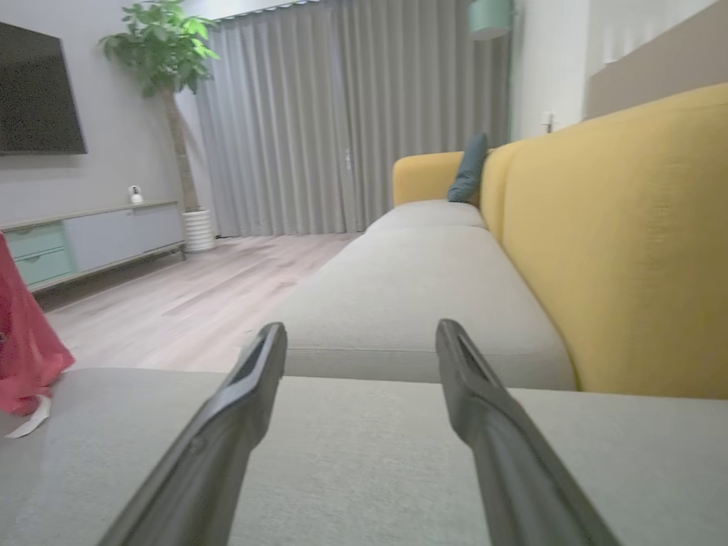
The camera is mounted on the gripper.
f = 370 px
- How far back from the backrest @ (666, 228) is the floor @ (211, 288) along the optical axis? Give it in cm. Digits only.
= 182
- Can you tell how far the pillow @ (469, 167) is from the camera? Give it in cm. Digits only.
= 230
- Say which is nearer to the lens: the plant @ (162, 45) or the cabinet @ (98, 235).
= cabinet
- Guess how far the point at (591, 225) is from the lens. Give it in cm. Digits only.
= 56
